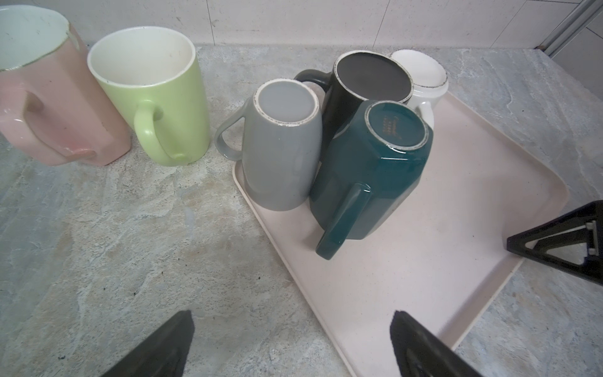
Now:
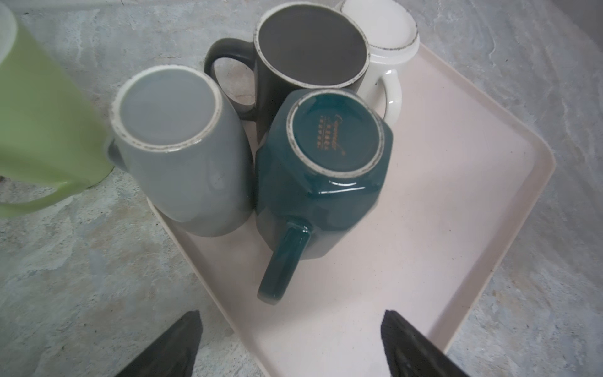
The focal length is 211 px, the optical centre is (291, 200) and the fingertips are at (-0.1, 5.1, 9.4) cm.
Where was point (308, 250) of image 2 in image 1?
[361, 216]
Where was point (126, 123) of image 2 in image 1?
[261, 107]
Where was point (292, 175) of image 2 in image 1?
[367, 146]
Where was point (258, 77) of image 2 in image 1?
[329, 98]
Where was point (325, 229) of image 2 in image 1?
[379, 196]
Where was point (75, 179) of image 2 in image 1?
[187, 153]
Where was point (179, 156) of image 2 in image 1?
[289, 132]
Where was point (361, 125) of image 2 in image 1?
[412, 123]
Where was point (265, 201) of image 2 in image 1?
[335, 172]
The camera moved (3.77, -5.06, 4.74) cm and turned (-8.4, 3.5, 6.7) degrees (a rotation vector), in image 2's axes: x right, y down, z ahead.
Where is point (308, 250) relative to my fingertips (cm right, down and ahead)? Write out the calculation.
In image 1: (361, 216)
Lens distortion: small
Without the rotation = (361, 216) rotated by (8.4, -3.5, -6.7) degrees = (347, 178)
Parallax in y = 178 − 250 = -72 px
Pixels from centre = 178 − 200 = -22 px
Depth = (focal length × move down − pixels from centre × move ahead) ÷ parallax = (211 × (-5.06) − (-22) × 4.74) ÷ (-72) = (-1067.66 − (-104.28)) ÷ (-72) = -963.38 ÷ (-72) = 13.4 cm
Right of the camera ≈ 1.1 cm
Down from the camera ≈ 2.9 cm
Offset = (right, down, depth) − fingertips = (1.1, 2.9, 13.4) − (-0.1, 5.1, 9.4) = (1.2, -2.2, 4.0) cm
Would the fingertips close on that exact spot? no
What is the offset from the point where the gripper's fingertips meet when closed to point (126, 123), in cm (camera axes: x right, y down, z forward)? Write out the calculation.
In image 1: (261, 107)
Lens distortion: small
Without the rotation = (261, 107) rotated by (8.4, -3.5, -6.7) degrees = (231, 71)
Parallax in x = 231 − 126 = 105 px
Pixels from centre = 231 − 291 = -60 px
Depth = (focal length × move right − pixels from centre × move ahead) ÷ parallax = (211 × 3.77 − (-60) × 4.74) ÷ 105 = (795.47 − (-284.4)) ÷ 105 = 1079.87 ÷ 105 = 10.3 cm
Right of the camera ≈ -8.1 cm
Down from the camera ≈ -3.6 cm
Offset = (right, down, depth) − fingertips = (-8.1, -3.6, 10.3) − (-0.1, 5.1, 9.4) = (-8.0, -8.7, 0.9) cm
Would the fingertips close on that exact spot? no
